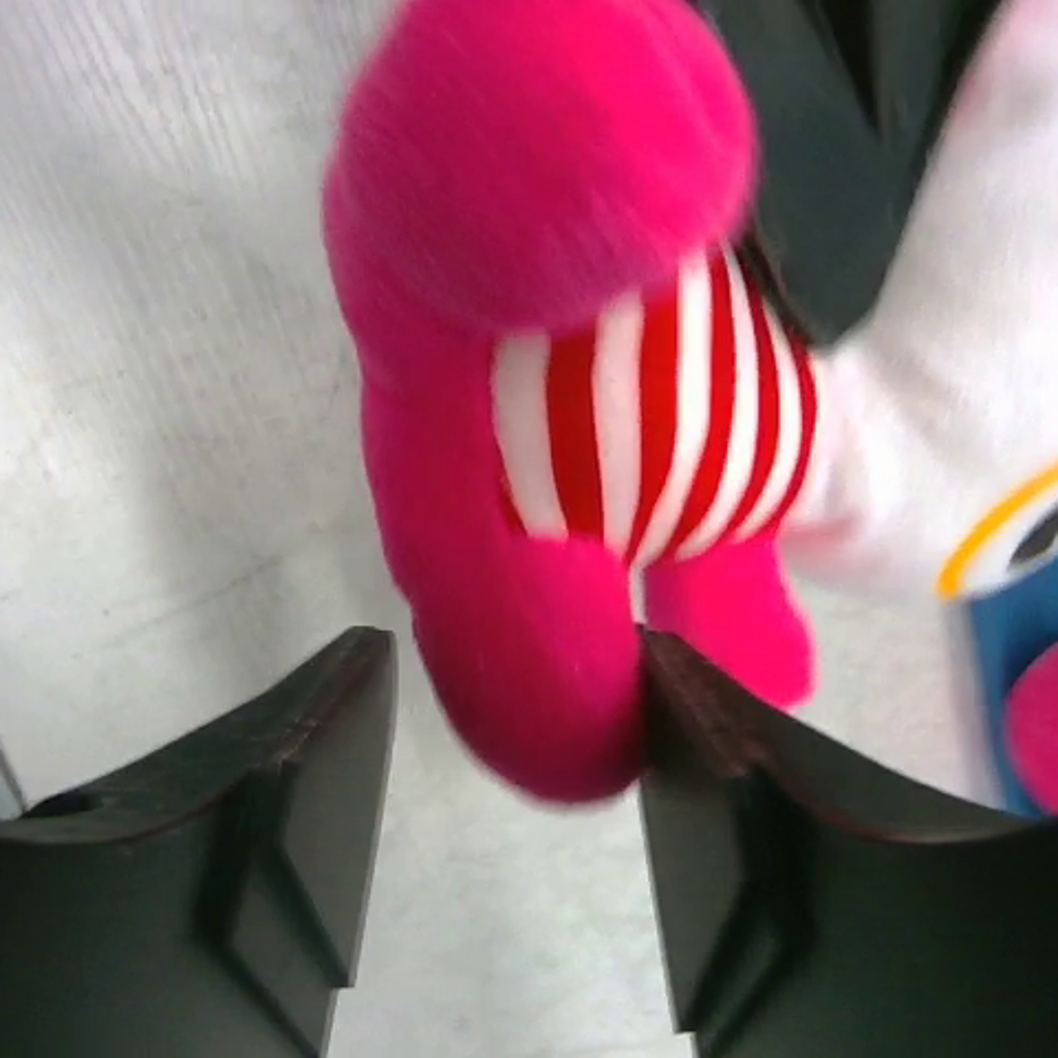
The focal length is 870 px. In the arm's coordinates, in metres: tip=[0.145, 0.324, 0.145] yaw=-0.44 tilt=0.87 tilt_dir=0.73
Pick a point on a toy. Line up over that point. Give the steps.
Toy: pixel (664, 364)
Spot straight below the gripper: (494, 635)
Offset right in the picture ≈ 0.011 m
Offset up in the picture ≈ 0.044 m
Picture right, in the arm's axes = (cos(yaw), sin(yaw)) = (cos(-0.44), sin(-0.44)) = (0.905, -0.426)
Picture up, in the arm's axes = (-sin(yaw), cos(yaw)) = (0.426, 0.905)
Move = offset right × picture right + offset up × picture up = 0.011 × (0.905, -0.426) + 0.044 × (0.426, 0.905) = (0.029, 0.035) m
Goal = tip + move = (0.145, 0.324) + (0.029, 0.035) = (0.174, 0.359) m
Length of the move = √(0.029² + 0.035²) = 0.045 m
Already lined up (within 0.02 m)? 0.045 ≥ 0.02, so no
